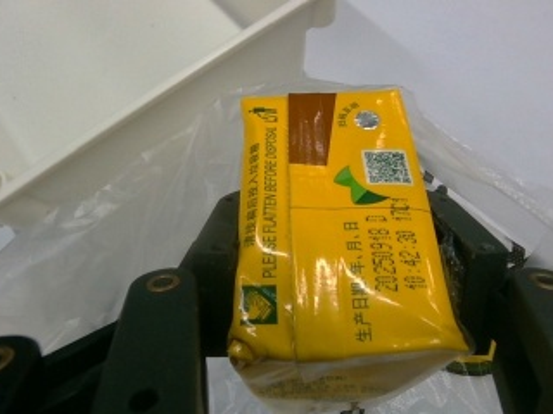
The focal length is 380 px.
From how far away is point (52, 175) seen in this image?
6.43 inches

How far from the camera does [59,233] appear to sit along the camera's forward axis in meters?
0.159

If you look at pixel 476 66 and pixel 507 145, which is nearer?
pixel 507 145

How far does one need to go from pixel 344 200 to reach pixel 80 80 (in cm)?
26.2

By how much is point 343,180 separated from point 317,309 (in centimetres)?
2.9

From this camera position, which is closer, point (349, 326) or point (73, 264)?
point (349, 326)

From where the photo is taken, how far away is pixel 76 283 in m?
0.164

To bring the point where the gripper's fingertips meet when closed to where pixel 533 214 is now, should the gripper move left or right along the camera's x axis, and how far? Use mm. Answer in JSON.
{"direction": "right", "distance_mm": 109}

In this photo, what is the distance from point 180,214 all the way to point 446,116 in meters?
0.172

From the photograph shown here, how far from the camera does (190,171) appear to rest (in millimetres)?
187

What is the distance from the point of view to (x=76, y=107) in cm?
26.6

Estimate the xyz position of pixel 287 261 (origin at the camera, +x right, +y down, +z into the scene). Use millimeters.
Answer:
(2, 11, 74)

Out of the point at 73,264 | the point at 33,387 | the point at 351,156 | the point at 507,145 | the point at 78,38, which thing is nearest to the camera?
the point at 33,387

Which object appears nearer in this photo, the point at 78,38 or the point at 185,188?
the point at 185,188

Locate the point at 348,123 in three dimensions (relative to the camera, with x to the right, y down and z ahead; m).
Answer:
(0.018, -0.021, 0.091)

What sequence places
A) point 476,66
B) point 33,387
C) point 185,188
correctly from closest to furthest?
point 33,387 → point 185,188 → point 476,66

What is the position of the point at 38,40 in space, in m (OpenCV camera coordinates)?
(-0.175, -0.124, 0.295)

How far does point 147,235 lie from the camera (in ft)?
0.609

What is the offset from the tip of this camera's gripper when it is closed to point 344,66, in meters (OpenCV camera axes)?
(0.028, -0.103, 0.143)

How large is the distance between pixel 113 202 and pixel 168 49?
0.521ft

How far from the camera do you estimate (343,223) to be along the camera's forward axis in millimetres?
77

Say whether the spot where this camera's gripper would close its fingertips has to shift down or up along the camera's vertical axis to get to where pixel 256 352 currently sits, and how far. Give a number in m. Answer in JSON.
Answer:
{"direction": "down", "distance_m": 0.020}

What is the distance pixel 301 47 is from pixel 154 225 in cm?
12.0

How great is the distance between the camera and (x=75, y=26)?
296 millimetres

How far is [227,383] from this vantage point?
19.1 cm

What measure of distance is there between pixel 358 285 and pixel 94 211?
5.06 inches

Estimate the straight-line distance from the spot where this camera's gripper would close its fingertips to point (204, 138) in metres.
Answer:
0.093
